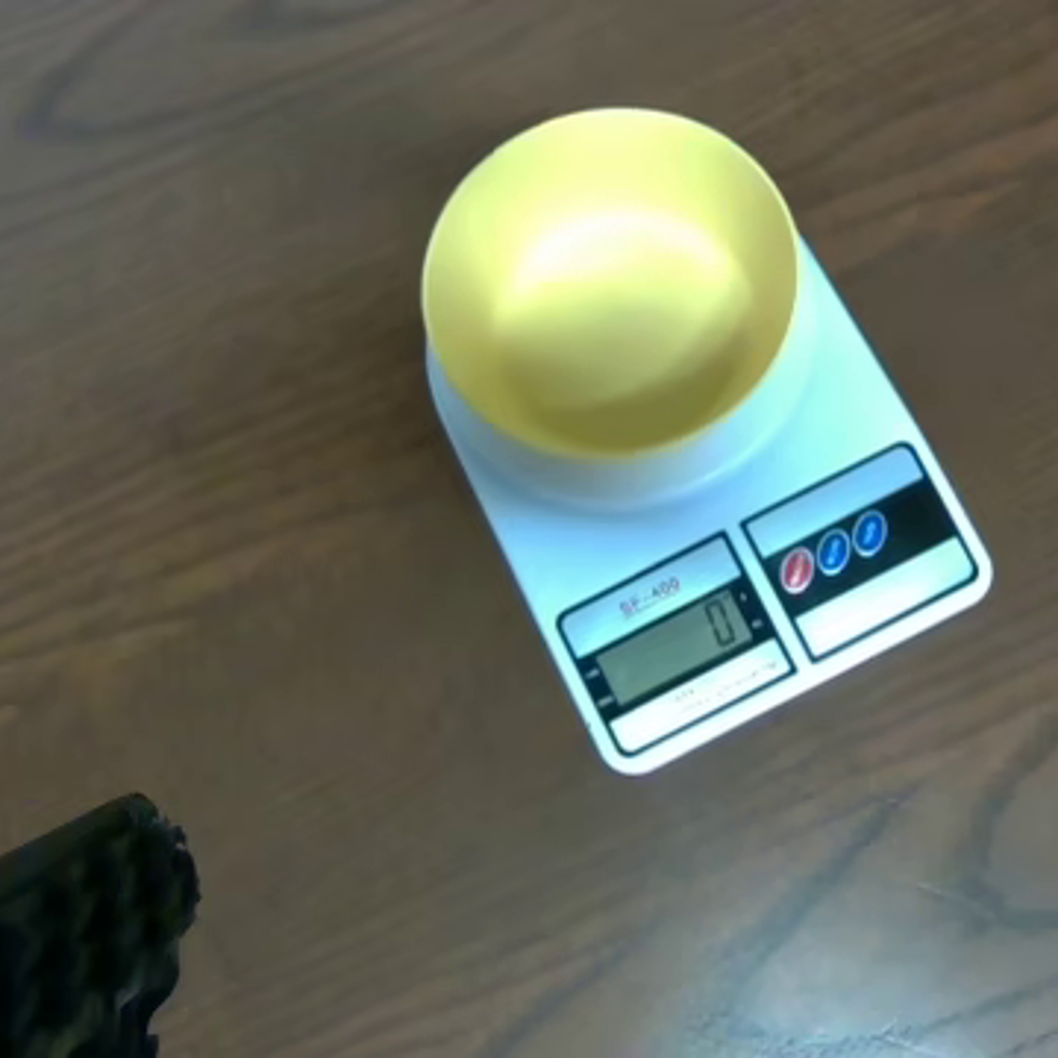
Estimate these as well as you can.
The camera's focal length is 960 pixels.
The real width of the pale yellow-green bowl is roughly 11.7 cm.
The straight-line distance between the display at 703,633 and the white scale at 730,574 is 2.2 cm.
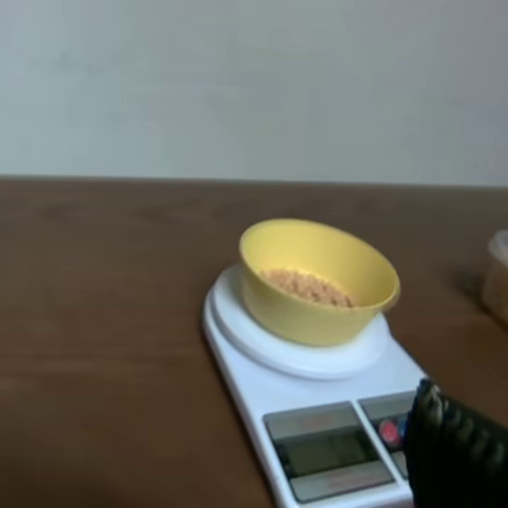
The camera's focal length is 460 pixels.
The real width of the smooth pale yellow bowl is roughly 11.4 cm.
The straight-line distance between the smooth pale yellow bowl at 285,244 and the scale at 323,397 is 13.5 cm.
